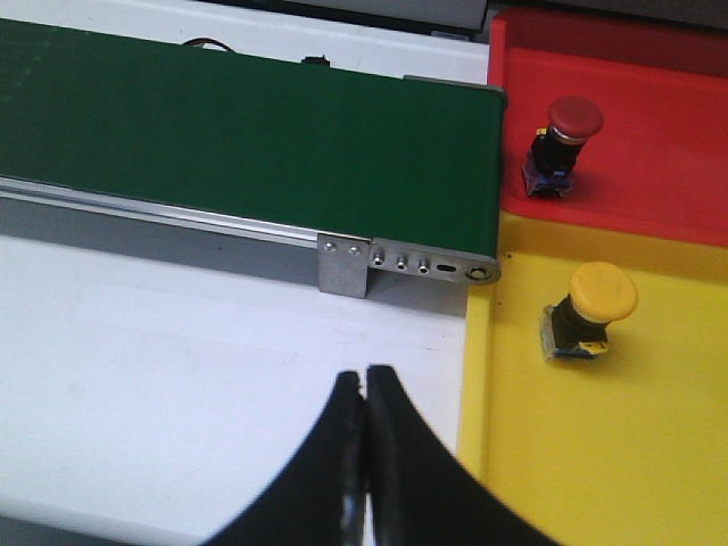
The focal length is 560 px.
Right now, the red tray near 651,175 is 43.9 cm from the gripper tips.
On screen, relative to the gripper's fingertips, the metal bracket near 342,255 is higher.
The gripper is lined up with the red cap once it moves 14.6 cm to the right and 2.5 cm up.
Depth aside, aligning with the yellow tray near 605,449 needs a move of 14.6 cm to the right and 15.9 cm down.
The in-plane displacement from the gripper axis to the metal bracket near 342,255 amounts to 1.6 cm to the left and 5.1 cm down.
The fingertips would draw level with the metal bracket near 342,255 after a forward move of 23.6 cm.
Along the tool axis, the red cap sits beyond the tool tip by 30.5 cm.
